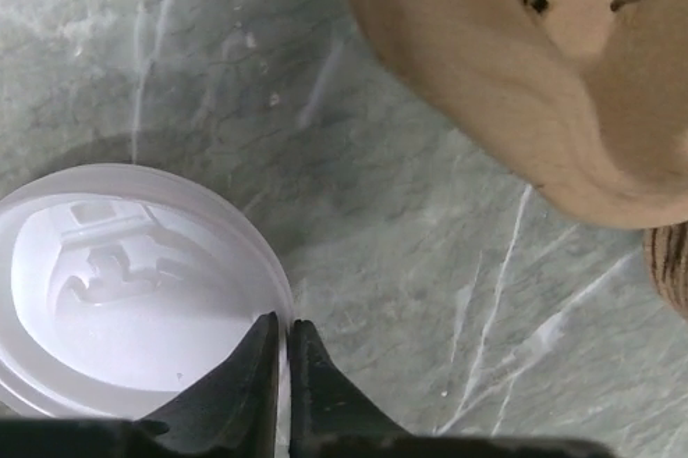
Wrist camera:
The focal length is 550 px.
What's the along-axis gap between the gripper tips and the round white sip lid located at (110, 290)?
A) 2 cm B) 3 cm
A
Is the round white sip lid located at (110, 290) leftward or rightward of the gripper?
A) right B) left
B
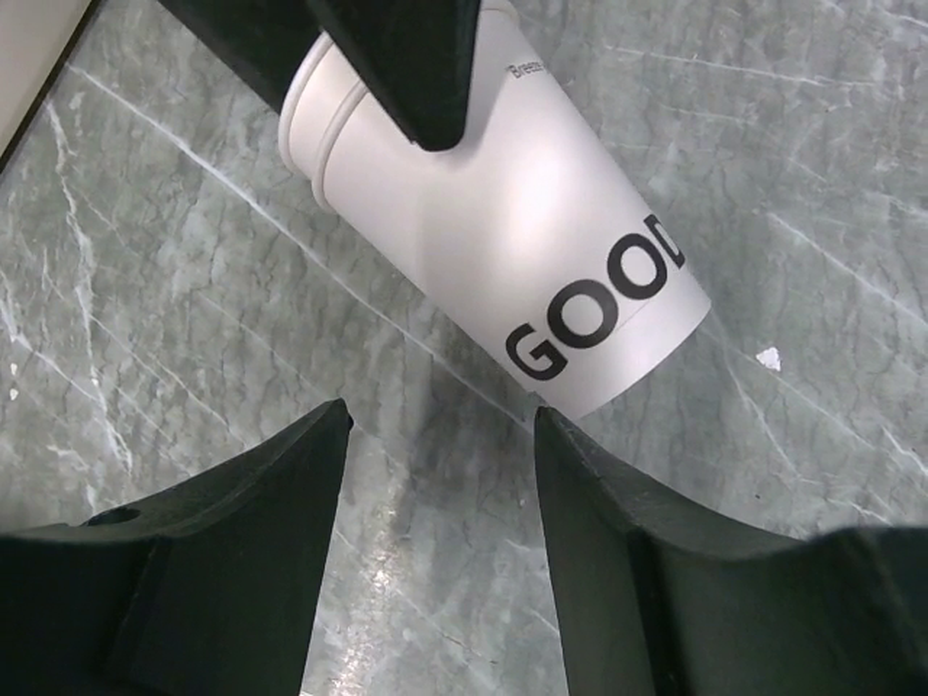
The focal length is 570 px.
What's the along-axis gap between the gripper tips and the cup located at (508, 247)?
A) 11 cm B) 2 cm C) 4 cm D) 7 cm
C
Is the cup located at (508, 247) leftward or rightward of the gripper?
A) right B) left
A
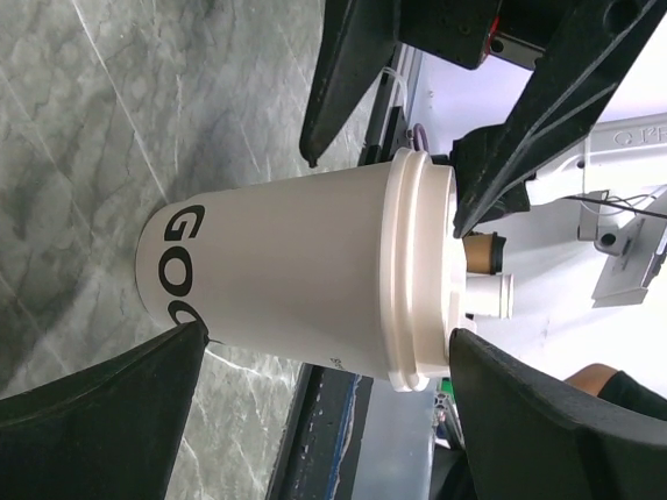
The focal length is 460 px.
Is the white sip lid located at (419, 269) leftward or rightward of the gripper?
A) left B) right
B
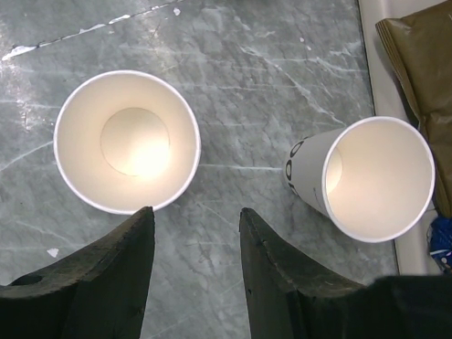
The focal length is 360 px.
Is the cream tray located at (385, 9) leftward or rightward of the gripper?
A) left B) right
B
